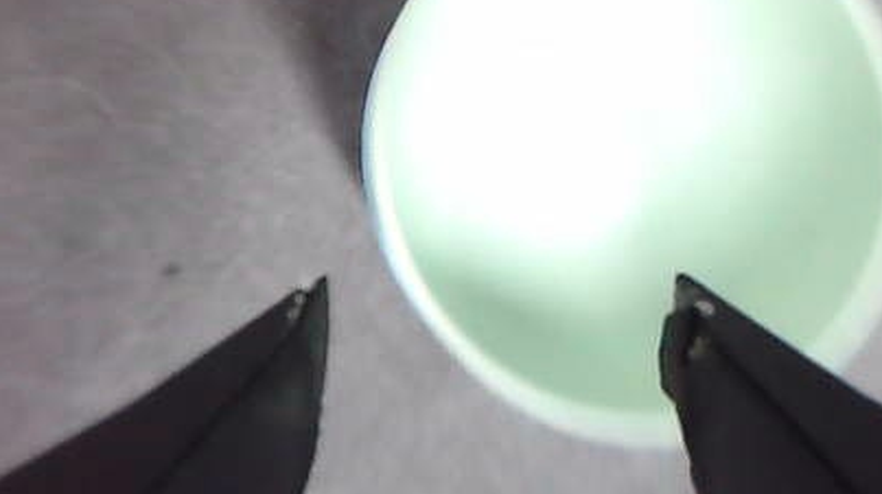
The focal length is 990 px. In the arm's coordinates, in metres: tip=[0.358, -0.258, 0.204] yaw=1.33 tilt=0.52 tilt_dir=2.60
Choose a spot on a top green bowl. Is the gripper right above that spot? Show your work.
Top green bowl: at (637, 143)
Where the gripper would land: (399, 289)
Error right in the image ~ 0.075 m
Error up in the image ~ 0.046 m
Image right, in the arm's axes = (cos(yaw), sin(yaw)) = (cos(1.33), sin(1.33)) = (0.238, 0.971)
Image up, in the arm's axes = (-sin(yaw), cos(yaw)) = (-0.971, 0.238)
Move = error right * image right + error up * image up = 0.075 * (0.238, 0.971) + 0.046 * (-0.971, 0.238) = (-0.027, 0.084) m
New position = tip + move = (0.358, -0.258) + (-0.027, 0.084) = (0.331, -0.174) m
Length of the move = sqrt((-0.027)**2 + 0.084**2) = 0.088 m
Lined up (within 0.02 m)? 0.088 >= 0.02, so no
